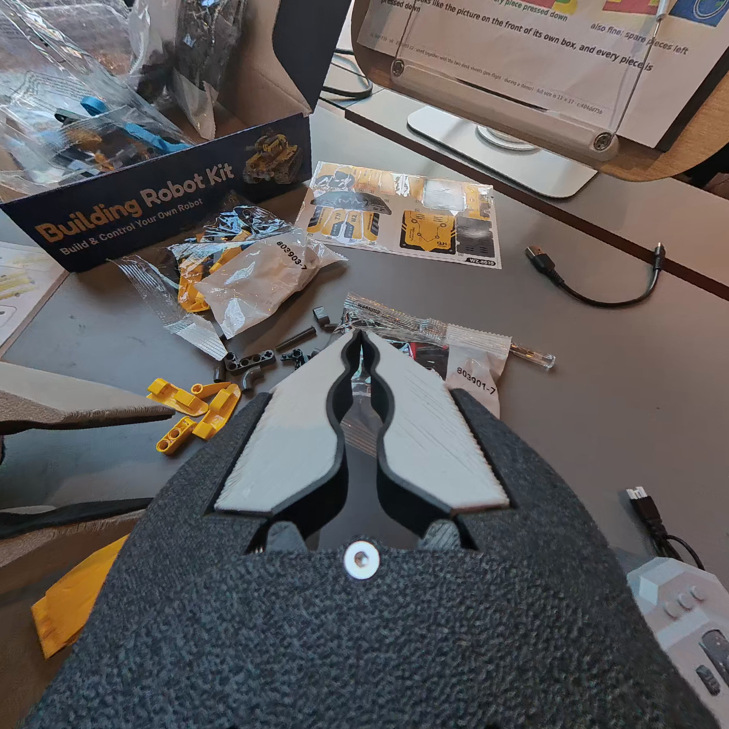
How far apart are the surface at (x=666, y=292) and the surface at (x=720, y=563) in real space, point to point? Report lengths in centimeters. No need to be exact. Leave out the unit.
21
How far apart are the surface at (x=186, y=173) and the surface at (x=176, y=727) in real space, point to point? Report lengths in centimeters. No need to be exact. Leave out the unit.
30
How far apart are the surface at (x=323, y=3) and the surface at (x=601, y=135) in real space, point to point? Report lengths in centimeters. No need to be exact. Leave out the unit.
23
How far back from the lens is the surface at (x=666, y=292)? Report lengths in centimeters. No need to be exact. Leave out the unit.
27
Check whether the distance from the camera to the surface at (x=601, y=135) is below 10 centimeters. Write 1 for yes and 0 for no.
0
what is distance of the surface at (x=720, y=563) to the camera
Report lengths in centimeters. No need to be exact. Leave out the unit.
17
